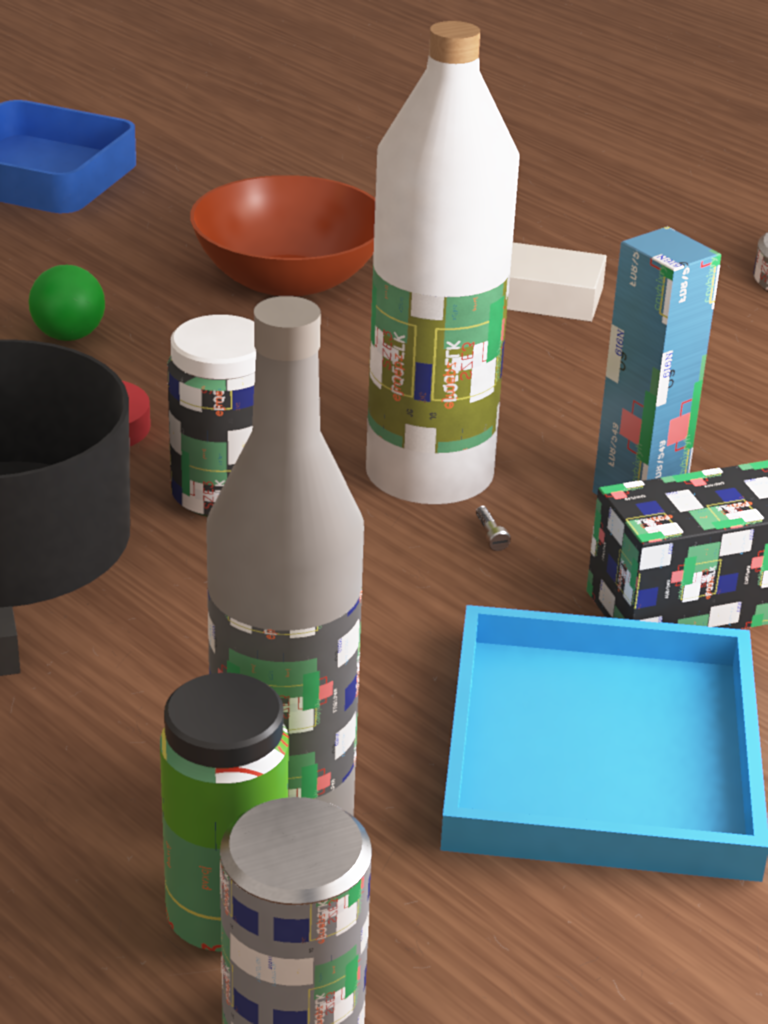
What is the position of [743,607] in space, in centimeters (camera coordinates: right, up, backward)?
(21.9, -5.8, -117.4)

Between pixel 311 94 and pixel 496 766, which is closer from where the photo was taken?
pixel 496 766

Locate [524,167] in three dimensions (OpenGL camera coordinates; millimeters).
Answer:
(128, 314, -1760)

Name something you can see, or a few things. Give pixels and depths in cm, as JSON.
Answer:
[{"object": "ball", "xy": [66, 302], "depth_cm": 142.1}, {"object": "tray", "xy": [606, 745], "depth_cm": 108.4}]

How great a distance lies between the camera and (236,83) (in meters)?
1.907

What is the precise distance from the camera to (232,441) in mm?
1228

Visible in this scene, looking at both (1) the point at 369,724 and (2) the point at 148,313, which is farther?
(2) the point at 148,313

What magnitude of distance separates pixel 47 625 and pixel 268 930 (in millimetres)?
387

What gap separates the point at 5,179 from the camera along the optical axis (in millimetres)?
1645

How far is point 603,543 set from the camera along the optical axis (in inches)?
46.23

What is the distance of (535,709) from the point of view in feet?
3.637

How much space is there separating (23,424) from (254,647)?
42.4 centimetres

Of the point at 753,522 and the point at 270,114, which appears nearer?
the point at 753,522

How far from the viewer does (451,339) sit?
4.005 ft

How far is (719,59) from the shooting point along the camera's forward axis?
2.011 m

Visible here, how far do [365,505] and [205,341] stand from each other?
6.27 inches

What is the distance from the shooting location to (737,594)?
1166mm

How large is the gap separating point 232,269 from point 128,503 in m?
0.326
